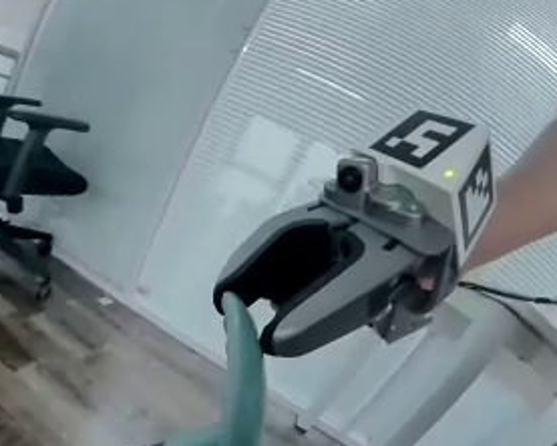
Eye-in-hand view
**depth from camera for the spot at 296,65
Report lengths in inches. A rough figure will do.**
About 45 inches.

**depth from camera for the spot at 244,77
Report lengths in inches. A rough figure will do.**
About 46 inches.

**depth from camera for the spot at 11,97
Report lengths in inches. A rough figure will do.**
About 39 inches.

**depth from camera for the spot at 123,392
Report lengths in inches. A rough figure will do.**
About 29 inches.

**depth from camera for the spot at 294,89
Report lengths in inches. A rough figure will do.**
About 45 inches.

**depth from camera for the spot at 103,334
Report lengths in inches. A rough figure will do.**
About 36 inches.

